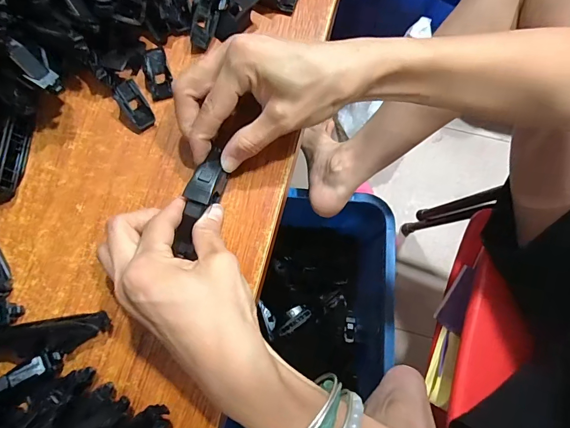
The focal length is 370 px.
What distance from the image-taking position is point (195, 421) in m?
0.228

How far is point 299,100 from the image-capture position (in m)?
0.219

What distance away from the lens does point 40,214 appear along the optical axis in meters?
0.261

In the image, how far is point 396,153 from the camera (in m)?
0.458

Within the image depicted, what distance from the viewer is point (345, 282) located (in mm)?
713

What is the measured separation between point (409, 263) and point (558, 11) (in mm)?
594

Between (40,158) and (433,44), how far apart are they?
286 mm

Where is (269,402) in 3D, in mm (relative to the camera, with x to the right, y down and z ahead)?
(-8, 94, 184)

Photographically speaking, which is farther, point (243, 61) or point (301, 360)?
point (301, 360)

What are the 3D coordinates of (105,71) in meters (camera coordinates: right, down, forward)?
(-0.130, -0.104, 0.268)

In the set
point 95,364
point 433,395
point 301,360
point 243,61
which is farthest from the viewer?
point 301,360

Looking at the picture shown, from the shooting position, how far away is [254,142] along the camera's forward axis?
0.234 m

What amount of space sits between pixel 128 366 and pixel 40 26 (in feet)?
0.764

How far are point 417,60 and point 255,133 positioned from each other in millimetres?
111

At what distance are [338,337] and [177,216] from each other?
1.815 feet

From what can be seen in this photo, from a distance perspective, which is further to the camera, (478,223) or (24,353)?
(478,223)

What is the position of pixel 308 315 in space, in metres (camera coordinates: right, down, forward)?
(0.046, 0.197, 0.715)

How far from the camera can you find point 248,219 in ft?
0.845

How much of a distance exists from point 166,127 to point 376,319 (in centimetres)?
57.3

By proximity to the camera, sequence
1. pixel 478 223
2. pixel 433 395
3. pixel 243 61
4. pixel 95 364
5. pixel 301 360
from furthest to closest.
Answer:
1. pixel 301 360
2. pixel 478 223
3. pixel 433 395
4. pixel 95 364
5. pixel 243 61

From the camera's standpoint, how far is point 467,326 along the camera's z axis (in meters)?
0.440

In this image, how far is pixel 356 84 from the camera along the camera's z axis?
22.4cm
